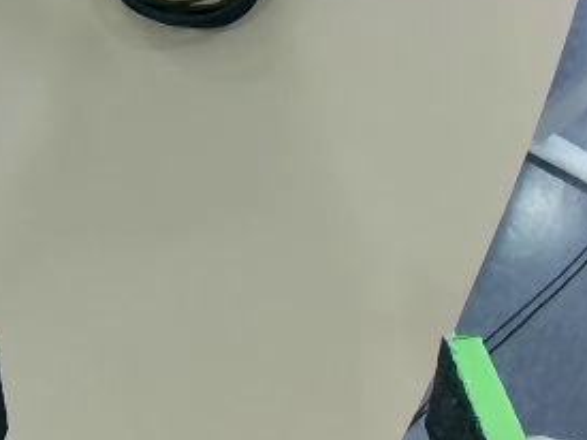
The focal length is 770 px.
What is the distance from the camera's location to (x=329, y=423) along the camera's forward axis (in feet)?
1.647

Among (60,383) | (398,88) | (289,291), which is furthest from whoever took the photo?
(398,88)

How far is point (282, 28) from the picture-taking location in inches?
22.05

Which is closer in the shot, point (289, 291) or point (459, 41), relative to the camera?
point (289, 291)

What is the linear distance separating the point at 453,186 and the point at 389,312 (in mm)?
102

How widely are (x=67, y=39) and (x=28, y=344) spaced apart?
0.221 meters

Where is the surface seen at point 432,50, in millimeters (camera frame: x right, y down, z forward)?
(106, -126, 571)

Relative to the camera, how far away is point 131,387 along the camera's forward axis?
0.491 m

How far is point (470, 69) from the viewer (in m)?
0.572

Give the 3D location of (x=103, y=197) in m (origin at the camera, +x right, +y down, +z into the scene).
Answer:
(-0.128, -0.015, 0.516)

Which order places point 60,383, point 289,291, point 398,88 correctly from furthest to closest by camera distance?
1. point 398,88
2. point 289,291
3. point 60,383

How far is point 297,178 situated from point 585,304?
1.121m

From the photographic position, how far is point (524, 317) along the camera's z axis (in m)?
1.457

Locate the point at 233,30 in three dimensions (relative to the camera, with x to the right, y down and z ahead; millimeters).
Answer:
(-42, -138, 555)

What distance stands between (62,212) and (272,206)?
143 mm

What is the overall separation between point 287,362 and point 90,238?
0.507 ft

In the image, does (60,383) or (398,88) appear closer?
(60,383)

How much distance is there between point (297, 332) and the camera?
51.3 cm

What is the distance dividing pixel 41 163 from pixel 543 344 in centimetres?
117.7

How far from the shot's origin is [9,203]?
0.507m

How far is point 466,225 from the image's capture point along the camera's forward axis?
544mm

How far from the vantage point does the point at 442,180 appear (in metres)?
0.549

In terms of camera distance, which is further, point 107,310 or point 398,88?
point 398,88
